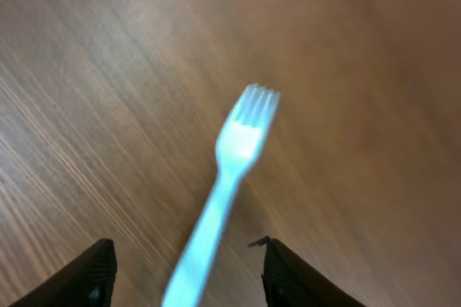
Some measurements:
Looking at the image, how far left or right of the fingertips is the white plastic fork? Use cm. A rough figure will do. Right by 4 centimeters
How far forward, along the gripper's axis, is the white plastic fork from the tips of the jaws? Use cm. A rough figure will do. Around 10 centimeters
